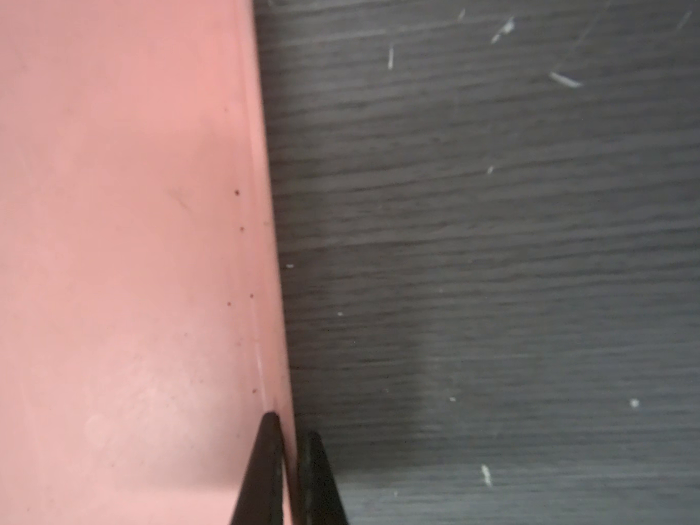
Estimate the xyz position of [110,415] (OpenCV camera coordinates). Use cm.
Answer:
(-6.7, 4.0, 9.0)

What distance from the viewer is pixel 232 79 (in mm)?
78

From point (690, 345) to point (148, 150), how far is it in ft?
0.473

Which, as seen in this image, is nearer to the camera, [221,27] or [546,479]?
[221,27]

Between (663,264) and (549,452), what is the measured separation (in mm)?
54

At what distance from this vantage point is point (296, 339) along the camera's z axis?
9.3cm

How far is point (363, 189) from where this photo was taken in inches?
3.39

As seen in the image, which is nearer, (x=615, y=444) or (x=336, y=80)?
(x=336, y=80)

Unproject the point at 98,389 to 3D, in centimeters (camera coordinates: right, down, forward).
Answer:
(-6.9, 3.3, 8.8)

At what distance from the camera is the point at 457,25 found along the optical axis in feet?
0.264

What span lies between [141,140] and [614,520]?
160 mm

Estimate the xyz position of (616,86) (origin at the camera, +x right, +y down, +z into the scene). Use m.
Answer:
(0.060, -0.038, 0.086)

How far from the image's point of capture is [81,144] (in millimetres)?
76

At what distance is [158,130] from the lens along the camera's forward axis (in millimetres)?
78

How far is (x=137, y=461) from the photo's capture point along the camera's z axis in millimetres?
94

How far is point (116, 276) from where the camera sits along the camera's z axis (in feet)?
0.274

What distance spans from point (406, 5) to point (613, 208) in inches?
2.63

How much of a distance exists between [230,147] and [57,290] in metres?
0.057

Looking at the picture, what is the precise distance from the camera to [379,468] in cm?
10.3

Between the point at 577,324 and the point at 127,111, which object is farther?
the point at 577,324

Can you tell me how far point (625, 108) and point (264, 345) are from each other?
0.102 meters
